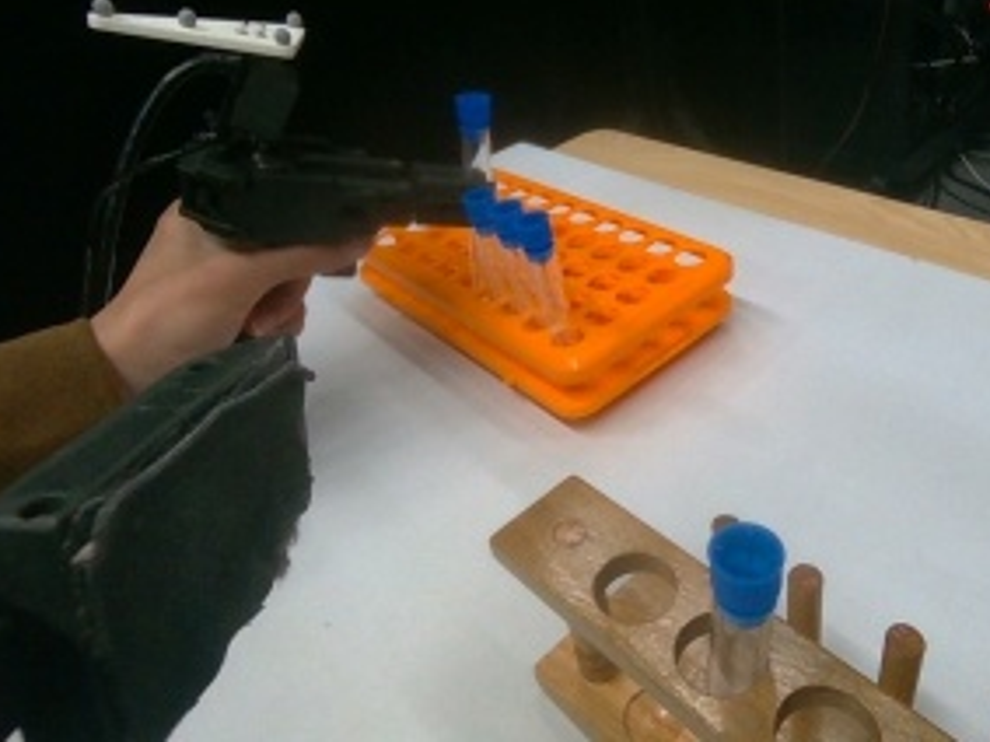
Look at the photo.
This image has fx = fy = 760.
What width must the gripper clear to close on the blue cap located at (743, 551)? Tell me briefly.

Best guess: 0.6 inches.

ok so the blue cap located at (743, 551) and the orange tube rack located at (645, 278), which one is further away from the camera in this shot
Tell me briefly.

The more distant is the orange tube rack.

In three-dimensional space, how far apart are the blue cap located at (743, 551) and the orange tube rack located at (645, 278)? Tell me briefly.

I get 9.9 inches.

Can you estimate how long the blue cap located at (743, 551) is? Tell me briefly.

About 0.8 inches, I think.

